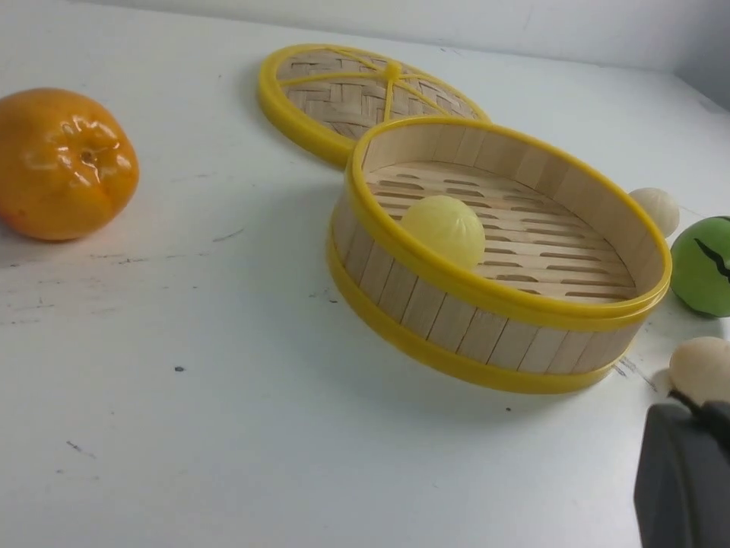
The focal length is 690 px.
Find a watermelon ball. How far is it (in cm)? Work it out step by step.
Location: (725, 261)
Endpoints: (722, 317), (724, 216)
Size in pixels = sqrt((724 - 722)^2 + (317 - 216)^2) = 101 px
True size: about 7.4 cm
Depth = focal length * true size / size in pixels = 690 * 7.4 / 101 = 50.6 cm
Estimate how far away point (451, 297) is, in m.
0.367
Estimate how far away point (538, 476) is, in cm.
35.5
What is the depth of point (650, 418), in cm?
11.2
